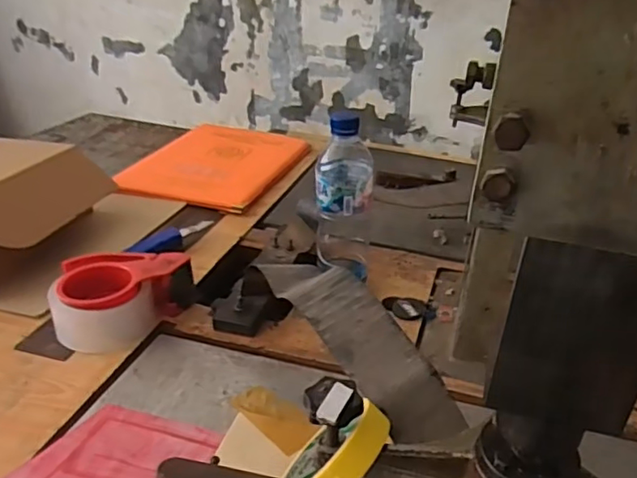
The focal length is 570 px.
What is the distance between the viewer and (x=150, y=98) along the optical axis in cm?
201.5

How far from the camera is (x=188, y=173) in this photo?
1.064 meters

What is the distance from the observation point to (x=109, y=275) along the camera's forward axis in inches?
25.93

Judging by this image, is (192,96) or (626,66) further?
(192,96)

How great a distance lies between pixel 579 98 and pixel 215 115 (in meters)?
1.812

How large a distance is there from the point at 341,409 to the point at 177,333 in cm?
38.7

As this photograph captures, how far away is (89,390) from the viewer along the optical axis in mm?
592

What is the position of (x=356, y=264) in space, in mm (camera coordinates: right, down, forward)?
(52, 34, 755)

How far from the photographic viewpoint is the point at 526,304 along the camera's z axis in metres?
0.254

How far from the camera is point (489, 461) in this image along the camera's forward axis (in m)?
0.312

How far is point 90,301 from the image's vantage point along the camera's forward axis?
63.4cm

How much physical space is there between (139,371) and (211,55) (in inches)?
57.14

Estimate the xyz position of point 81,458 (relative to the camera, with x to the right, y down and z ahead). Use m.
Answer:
(-0.205, 0.191, 0.509)

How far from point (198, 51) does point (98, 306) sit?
1414mm

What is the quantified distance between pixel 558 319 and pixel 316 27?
5.218ft

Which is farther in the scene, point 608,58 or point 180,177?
point 180,177

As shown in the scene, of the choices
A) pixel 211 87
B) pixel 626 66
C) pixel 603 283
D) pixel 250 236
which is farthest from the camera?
pixel 211 87

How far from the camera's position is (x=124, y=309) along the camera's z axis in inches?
25.40

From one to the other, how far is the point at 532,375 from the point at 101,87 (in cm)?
205.0

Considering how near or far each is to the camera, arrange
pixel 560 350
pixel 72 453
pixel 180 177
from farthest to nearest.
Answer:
pixel 180 177 > pixel 72 453 > pixel 560 350

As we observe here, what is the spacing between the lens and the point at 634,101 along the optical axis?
19.6cm

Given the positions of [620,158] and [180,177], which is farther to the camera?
[180,177]

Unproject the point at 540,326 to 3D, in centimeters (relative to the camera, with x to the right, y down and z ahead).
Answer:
(10.4, 4.1, 25.7)
